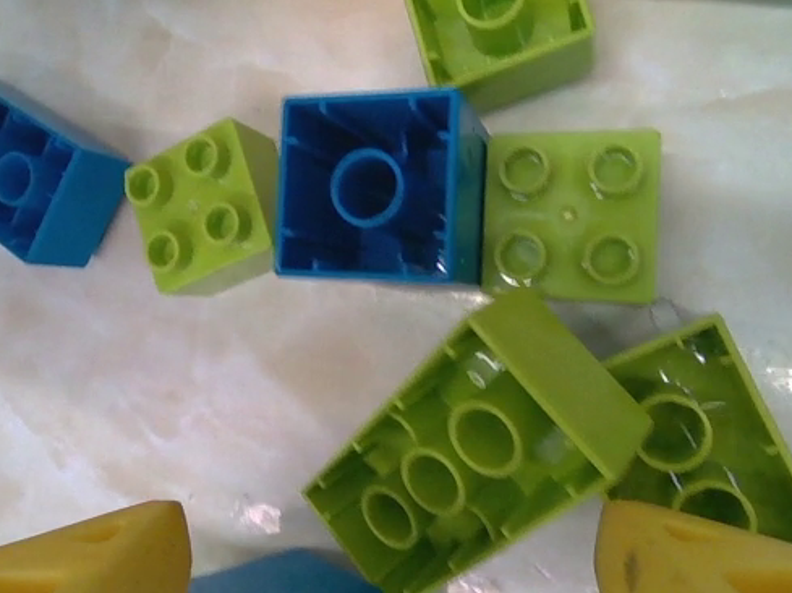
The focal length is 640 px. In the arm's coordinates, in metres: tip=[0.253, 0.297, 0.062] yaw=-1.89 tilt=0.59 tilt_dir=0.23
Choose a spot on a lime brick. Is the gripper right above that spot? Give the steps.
Lime brick: pixel (203, 196)
Spot straight below the gripper: (432, 494)
Offset right in the picture ≈ -0.056 m
Offset up in the picture ≈ 0.060 m
Picture right, in the arm's axes = (cos(yaw), sin(yaw)) = (cos(-1.89), sin(-1.89)) = (-0.314, -0.949)
Picture up, in the arm's axes = (-sin(yaw), cos(yaw)) = (0.949, -0.314)
Move = offset right * picture right + offset up * picture up = -0.056 * (-0.314, -0.949) + 0.060 * (0.949, -0.314) = (0.075, 0.034) m
Target = tip + move = (0.253, 0.297) + (0.075, 0.034) = (0.328, 0.331) m
Distance to move = sqrt(0.075^2 + 0.034^2) = 0.082 m
Lined up (within 0.02 m)? 0.082 >= 0.02, so no
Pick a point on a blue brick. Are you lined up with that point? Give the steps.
Blue brick: pixel (29, 179)
Spot straight below the gripper: (432, 494)
Offset right in the picture ≈ -0.111 m
Offset up in the picture ≈ 0.069 m
Picture right, in the arm's axes = (cos(yaw), sin(yaw)) = (cos(-1.89), sin(-1.89)) = (-0.314, -0.949)
Picture up, in the arm's axes = (-sin(yaw), cos(yaw)) = (0.949, -0.314)
Move = offset right * picture right + offset up * picture up = -0.111 * (-0.314, -0.949) + 0.069 * (0.949, -0.314) = (0.100, 0.084) m
Target = tip + move = (0.253, 0.297) + (0.100, 0.084) = (0.353, 0.381) m
Distance to move = sqrt(0.100^2 + 0.084^2) = 0.131 m
Lined up (within 0.02 m)? 0.131 >= 0.02, so no
